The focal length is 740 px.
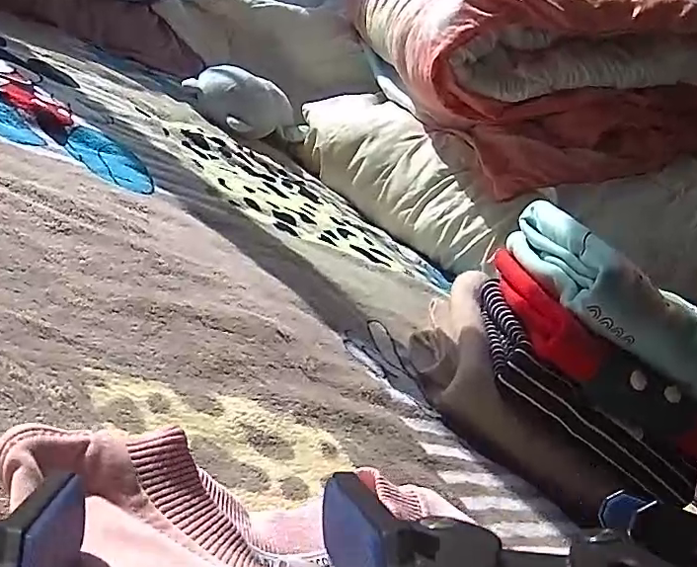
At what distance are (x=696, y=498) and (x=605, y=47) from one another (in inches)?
23.74

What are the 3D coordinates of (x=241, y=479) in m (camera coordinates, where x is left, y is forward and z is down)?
(0.042, 0.285, 0.078)

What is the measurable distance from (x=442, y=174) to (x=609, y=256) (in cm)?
53.1

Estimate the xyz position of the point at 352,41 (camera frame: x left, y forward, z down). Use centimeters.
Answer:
(-1.8, 124.7, -42.1)

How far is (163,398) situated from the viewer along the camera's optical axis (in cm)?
30.0

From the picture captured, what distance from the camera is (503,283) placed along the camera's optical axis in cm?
59.6

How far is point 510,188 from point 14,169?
67.1 cm

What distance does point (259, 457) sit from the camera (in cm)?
30.9

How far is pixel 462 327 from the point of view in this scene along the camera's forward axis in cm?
55.8

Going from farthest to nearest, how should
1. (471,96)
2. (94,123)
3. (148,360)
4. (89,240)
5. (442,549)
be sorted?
(471,96)
(94,123)
(89,240)
(148,360)
(442,549)

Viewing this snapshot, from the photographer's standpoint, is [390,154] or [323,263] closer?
[323,263]

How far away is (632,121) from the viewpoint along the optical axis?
38.48 inches

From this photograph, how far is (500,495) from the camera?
1.435 feet

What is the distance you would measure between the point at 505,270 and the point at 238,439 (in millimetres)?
344

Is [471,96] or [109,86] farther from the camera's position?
[471,96]

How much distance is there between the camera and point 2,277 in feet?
0.965

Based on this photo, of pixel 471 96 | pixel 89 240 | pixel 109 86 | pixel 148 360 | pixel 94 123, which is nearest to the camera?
pixel 148 360

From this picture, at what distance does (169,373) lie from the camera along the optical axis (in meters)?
0.321

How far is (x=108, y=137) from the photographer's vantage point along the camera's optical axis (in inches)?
23.26

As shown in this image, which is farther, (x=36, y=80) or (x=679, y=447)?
(x=36, y=80)

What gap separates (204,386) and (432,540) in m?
0.244

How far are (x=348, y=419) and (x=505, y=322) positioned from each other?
201mm

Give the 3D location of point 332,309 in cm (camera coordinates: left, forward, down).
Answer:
(1.2, 54.7, 1.9)
